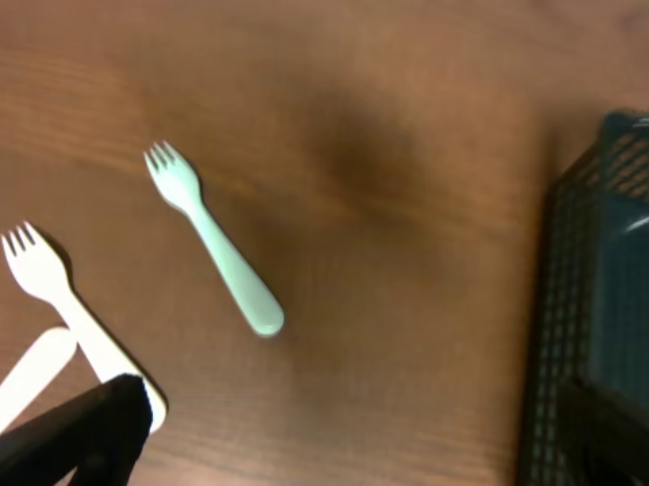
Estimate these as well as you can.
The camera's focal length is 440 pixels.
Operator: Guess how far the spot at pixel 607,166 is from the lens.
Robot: 26.4 centimeters
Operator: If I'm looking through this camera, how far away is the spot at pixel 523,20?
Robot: 39.1 centimeters
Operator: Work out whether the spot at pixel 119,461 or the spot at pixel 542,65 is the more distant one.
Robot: The spot at pixel 542,65
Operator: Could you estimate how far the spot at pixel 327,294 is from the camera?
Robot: 30.5 centimeters
